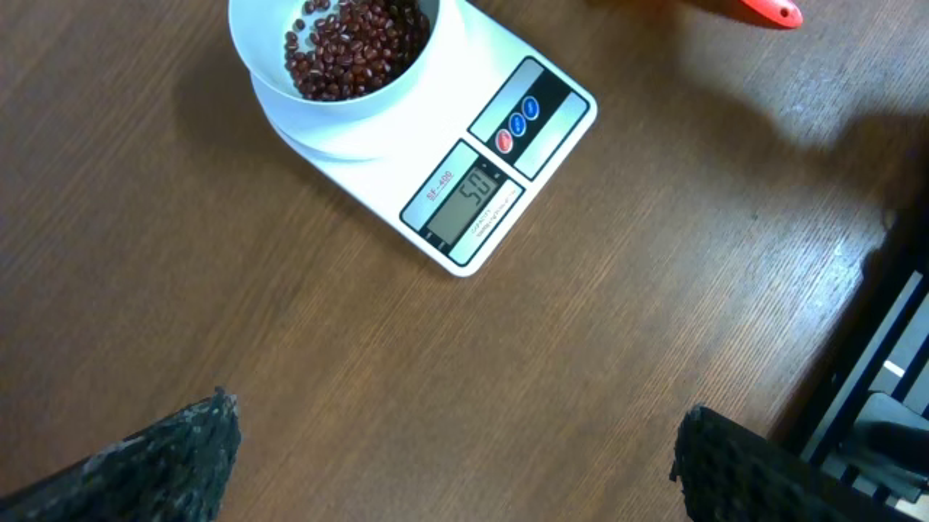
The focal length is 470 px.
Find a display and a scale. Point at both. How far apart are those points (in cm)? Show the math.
Display: pixel (466, 202), depth ~ 31.2 cm
Scale: pixel (446, 161), depth ~ 31.2 cm
Difference across the image ~ 3.0 cm
Depth difference = 31.2 - 31.2 = 0.0 cm
Total distance = sqrt(difference across the image**2 + depth difference**2) = sqrt(3.0**2 + 0.0**2) = 3.0 cm
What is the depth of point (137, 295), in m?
0.34
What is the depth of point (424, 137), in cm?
31.2
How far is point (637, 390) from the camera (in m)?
0.31
